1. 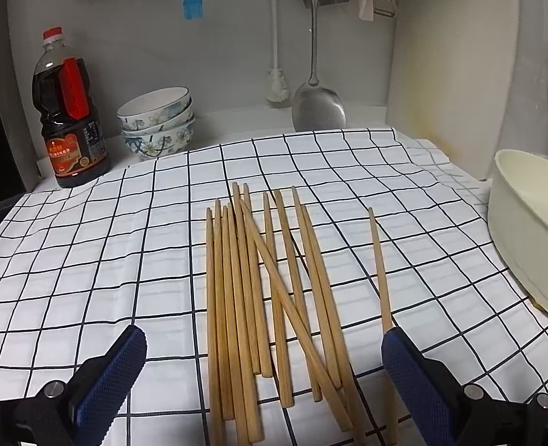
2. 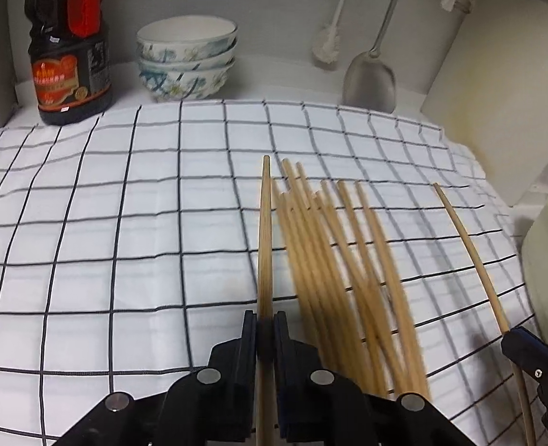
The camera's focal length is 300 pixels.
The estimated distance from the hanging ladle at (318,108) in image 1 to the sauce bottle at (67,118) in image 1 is 0.389 m.
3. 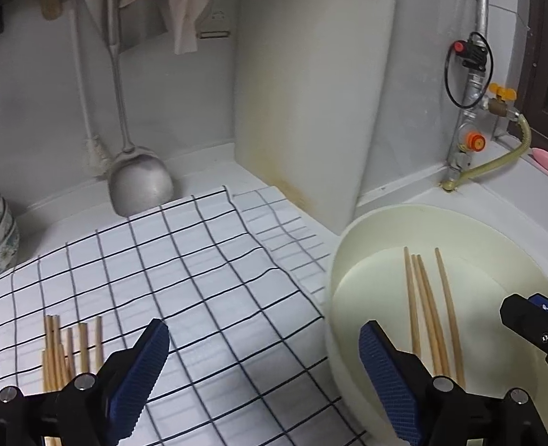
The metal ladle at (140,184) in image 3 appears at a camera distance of 0.374 m.
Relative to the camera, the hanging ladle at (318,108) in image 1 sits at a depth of 0.448 m.
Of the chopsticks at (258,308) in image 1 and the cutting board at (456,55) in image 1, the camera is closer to the chopsticks.
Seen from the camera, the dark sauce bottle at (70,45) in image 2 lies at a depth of 0.209 m.
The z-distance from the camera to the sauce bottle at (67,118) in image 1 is 0.335 m.
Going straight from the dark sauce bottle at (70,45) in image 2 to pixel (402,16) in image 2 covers 0.479 m.
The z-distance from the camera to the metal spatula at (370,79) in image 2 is 0.364 m.
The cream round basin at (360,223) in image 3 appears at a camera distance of 0.286 m.
